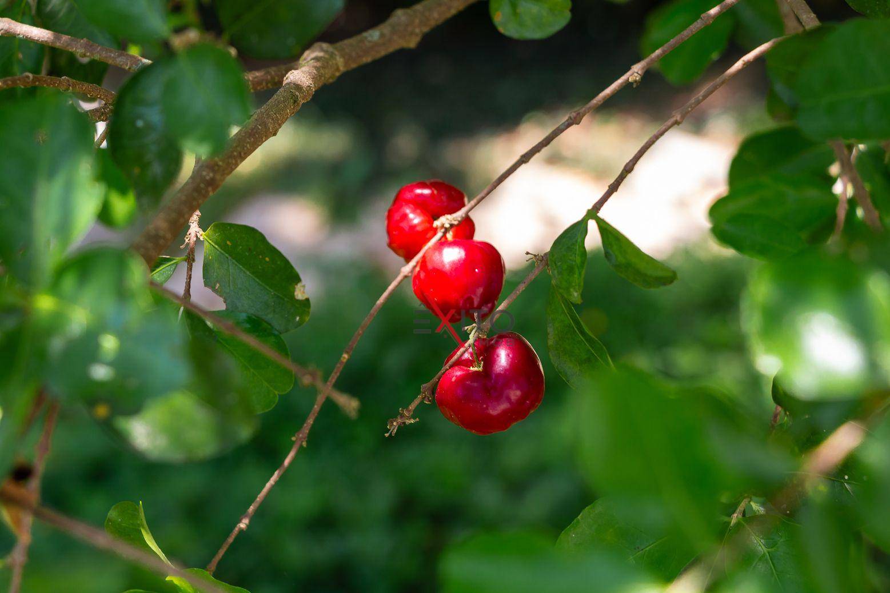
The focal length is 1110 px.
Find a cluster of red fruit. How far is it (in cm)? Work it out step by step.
Position in the image: (459, 296)
Edges: (416, 184), (509, 426)
Size in the image = √((509 − 416)² + (426 − 184)²) = 259 px
Real size ≈ 5.1 cm
Distance = focal length × real size / size in the image = 1110 × 5.1 / 259 = 21.9 cm
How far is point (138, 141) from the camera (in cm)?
17.4
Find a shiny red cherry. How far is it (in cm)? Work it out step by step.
Position in the image: (492, 385)
Edges: (445, 416), (537, 355)
Size in the image = √((537 − 445)² + (416 − 355)²) = 110 px
Real size ≈ 2.2 cm
Distance = focal length × real size / size in the image = 1110 × 2.2 / 110 = 22.2 cm
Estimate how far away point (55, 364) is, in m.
0.145
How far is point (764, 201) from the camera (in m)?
0.249
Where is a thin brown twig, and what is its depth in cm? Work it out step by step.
Position in the image: (601, 203)
Edges: (387, 432), (779, 37)
Size in the image = √((779 − 387)² + (432 − 37)²) = 556 px
Real size ≈ 10.7 cm
Distance = focal length × real size / size in the image = 1110 × 10.7 / 556 = 21.4 cm
